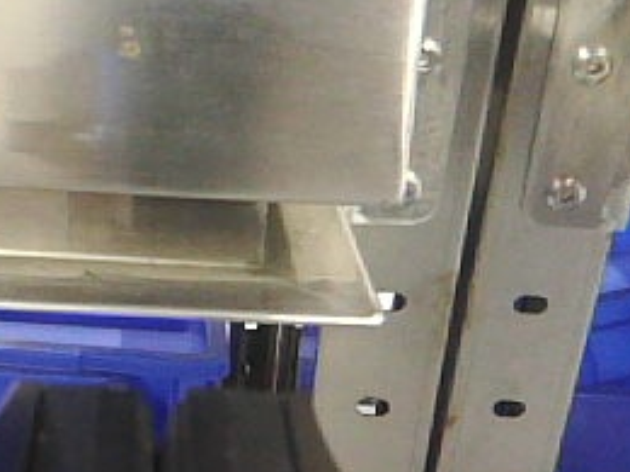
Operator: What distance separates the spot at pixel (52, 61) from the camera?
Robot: 26 centimetres
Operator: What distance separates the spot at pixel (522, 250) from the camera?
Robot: 46 centimetres
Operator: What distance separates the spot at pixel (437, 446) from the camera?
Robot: 49 centimetres
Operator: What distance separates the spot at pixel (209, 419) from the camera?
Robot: 11 centimetres
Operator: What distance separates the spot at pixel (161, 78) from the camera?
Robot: 27 centimetres
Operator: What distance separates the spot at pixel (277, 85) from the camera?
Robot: 27 centimetres
